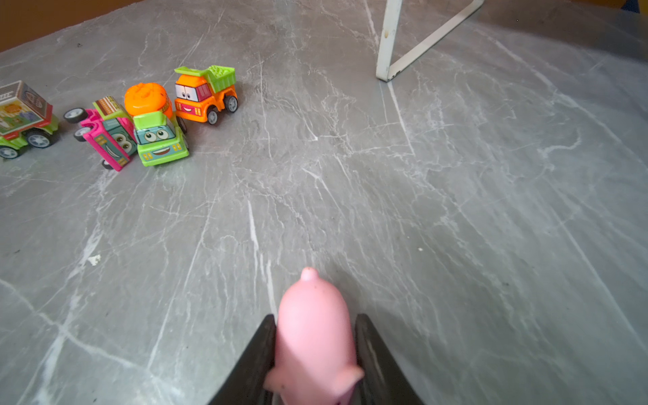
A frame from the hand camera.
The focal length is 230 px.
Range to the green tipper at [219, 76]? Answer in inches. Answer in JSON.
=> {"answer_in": 6.9}
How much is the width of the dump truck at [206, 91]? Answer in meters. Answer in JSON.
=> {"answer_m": 0.045}
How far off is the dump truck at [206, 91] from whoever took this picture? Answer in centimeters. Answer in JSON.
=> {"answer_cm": 16.9}
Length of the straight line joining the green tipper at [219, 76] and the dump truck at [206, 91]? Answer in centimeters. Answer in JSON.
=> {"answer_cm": 1.7}
